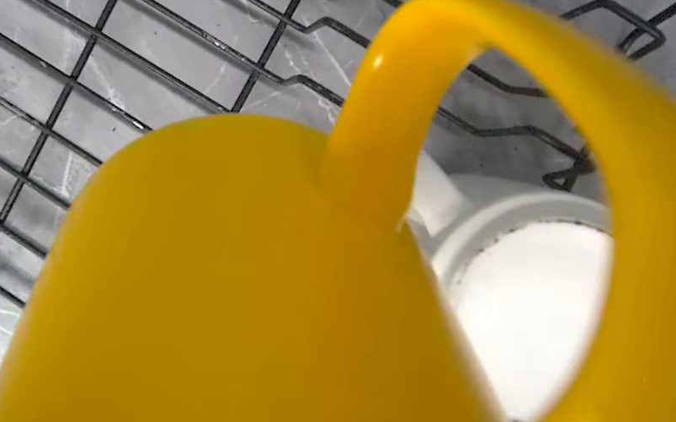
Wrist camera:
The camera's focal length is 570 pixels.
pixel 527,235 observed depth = 188 millimetres.
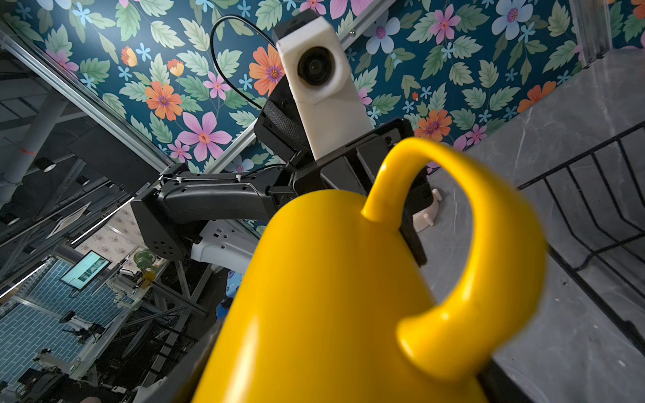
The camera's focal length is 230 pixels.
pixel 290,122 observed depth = 225 millimetres.
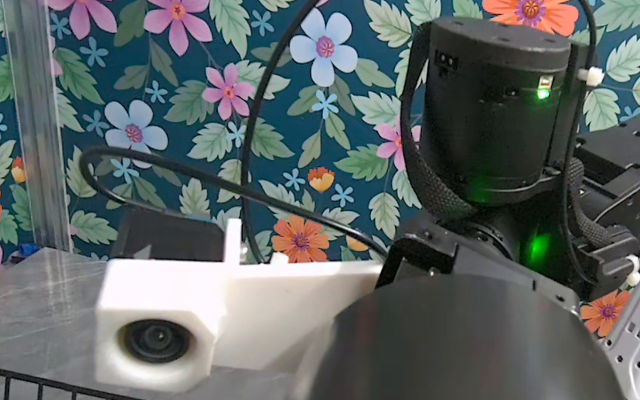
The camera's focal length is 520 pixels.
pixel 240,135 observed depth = 804 millimetres.
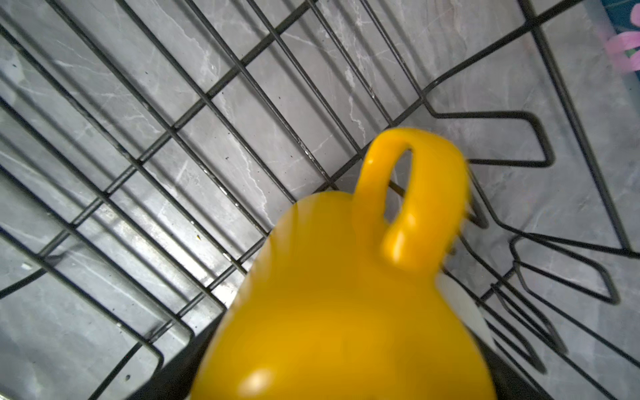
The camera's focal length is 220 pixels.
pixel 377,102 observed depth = 159 millimetres.
